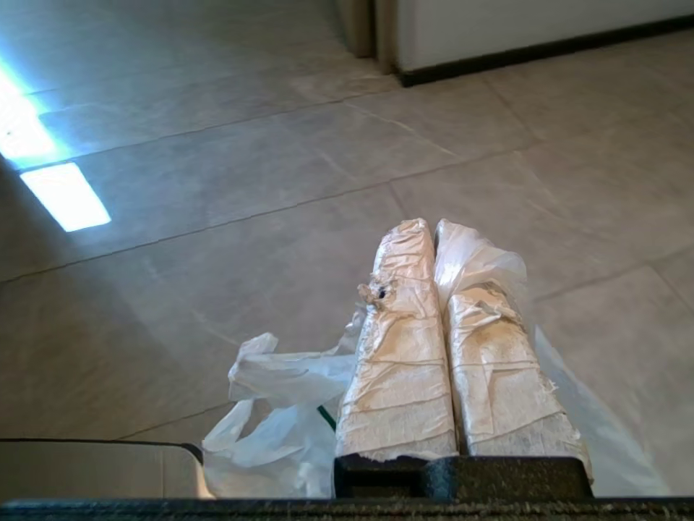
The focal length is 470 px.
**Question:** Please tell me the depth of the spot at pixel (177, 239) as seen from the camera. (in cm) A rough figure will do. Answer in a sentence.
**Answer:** The spot at pixel (177, 239) sits 103 centimeters from the camera.

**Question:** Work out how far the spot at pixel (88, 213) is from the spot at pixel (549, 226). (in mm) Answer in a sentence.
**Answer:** The 3D distance between the spot at pixel (88, 213) and the spot at pixel (549, 226) comes to 1032 millimeters.

